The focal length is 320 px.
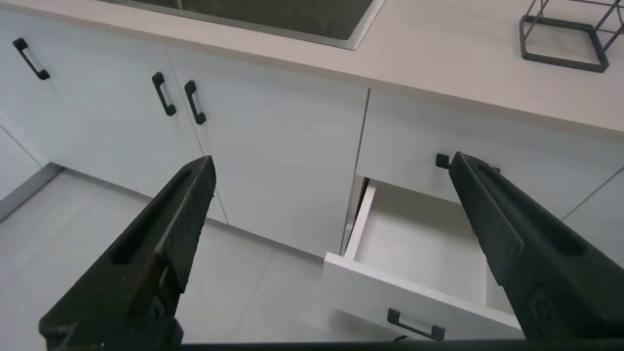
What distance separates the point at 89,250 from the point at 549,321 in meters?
1.281

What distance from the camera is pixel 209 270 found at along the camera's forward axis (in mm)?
1029

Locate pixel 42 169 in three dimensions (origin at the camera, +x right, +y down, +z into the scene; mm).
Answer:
(-980, -38, 1186)

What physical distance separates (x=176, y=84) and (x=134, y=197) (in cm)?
72.4

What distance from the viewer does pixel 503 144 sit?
18.77 inches

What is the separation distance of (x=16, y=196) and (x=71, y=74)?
0.706 m

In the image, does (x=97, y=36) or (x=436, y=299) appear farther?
(x=97, y=36)

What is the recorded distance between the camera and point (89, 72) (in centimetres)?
70.6

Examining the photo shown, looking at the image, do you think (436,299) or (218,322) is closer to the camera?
(436,299)

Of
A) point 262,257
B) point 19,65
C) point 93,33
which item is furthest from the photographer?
point 262,257

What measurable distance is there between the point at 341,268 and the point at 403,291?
0.336ft

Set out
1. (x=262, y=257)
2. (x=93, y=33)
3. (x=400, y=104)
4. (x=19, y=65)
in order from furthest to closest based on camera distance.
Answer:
1. (x=262, y=257)
2. (x=19, y=65)
3. (x=93, y=33)
4. (x=400, y=104)

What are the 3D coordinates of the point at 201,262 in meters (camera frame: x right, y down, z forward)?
(-0.345, 0.272, 1.048)

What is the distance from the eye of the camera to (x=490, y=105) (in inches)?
16.98

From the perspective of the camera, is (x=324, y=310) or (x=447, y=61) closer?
(x=447, y=61)

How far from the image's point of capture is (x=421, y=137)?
52.1cm

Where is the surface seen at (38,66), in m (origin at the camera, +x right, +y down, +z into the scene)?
(-0.637, -0.268, 0.760)

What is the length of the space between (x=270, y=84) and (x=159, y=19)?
0.239 m

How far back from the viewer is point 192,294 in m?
0.987

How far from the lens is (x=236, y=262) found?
104.4cm

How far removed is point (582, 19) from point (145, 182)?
1124 millimetres

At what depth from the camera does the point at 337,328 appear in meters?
0.922

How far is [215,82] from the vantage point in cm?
58.9
